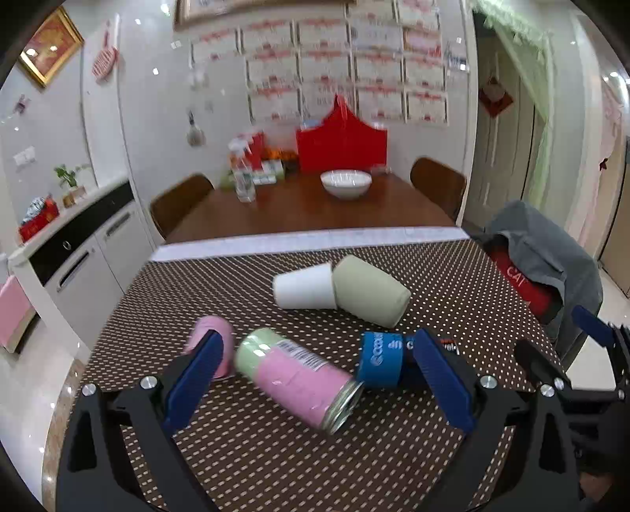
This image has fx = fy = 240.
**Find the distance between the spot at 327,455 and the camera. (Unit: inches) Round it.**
8 in.

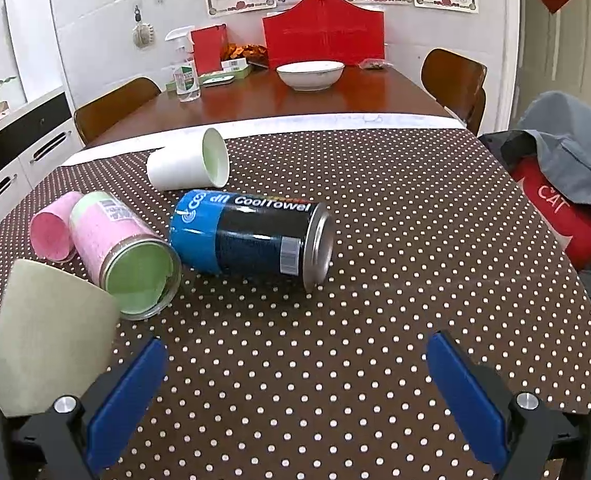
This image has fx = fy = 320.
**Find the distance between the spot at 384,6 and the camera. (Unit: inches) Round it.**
39 in.

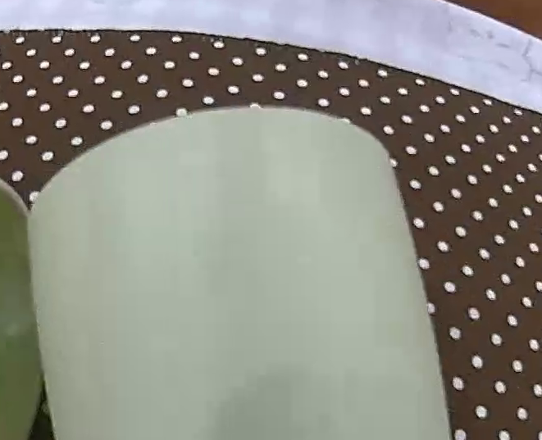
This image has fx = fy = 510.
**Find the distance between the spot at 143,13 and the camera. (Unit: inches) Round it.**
8 in.

